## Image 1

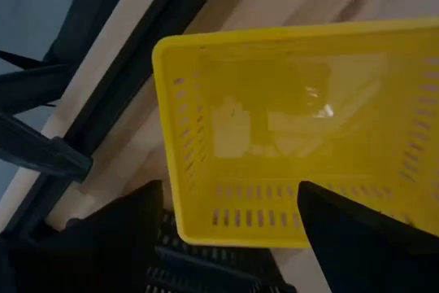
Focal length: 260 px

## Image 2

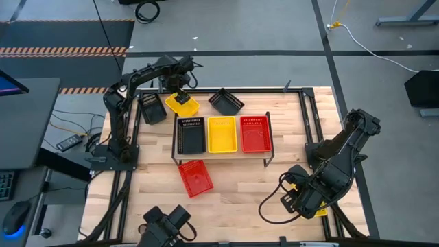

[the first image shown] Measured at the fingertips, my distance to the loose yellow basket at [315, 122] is 91 mm.
